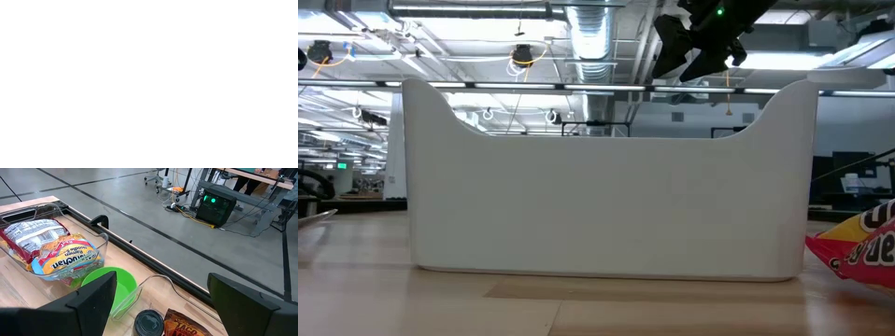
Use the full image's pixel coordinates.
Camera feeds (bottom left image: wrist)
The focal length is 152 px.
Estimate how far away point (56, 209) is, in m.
0.557
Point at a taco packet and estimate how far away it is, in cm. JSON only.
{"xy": [186, 327], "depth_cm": 24.6}
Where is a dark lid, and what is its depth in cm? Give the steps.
Pixel: (149, 322)
Edge pixels: (134, 322), (163, 322)
Apparent span = 163 - 134 = 29 px
Actual span ≈ 4.3 cm
Distance = focal length × actual span / apparent span = 152 × 4.3 / 29 = 22.5 cm
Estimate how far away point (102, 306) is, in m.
0.081
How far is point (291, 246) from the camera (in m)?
2.632
